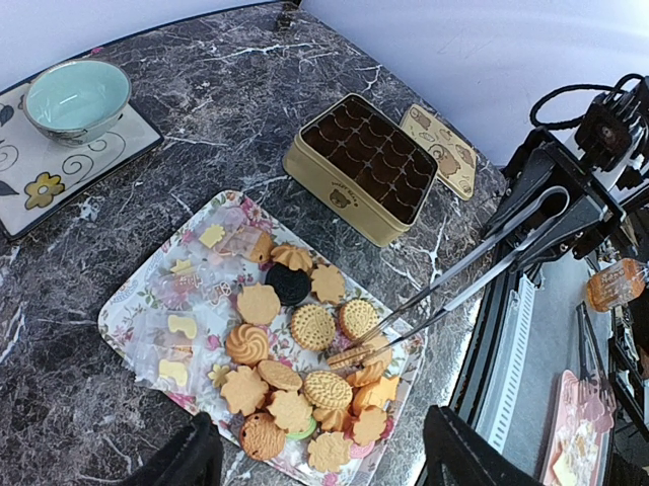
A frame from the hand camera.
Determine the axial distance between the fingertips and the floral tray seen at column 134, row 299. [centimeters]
17.6 cm
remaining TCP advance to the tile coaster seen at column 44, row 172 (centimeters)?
22.7 cm
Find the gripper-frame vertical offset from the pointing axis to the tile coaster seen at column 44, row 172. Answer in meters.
up by 0.041 m
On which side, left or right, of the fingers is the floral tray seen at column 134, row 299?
left
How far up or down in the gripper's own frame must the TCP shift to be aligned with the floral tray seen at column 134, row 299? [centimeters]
down by 7.4 cm
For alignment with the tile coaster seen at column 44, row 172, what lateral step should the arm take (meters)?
left by 0.292 m
